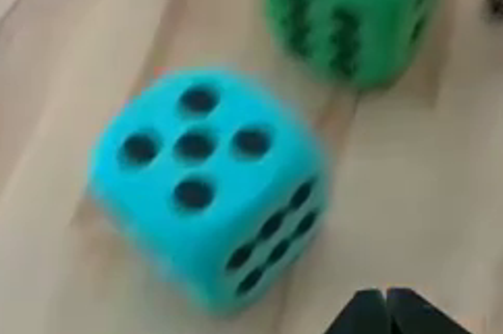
i wonder if the teal die at x=206, y=177 is wider than 3 inches
Answer yes or no.

yes

Compute the depth of the teal die at x=206, y=177 in camera coordinates. [inches]

10.8

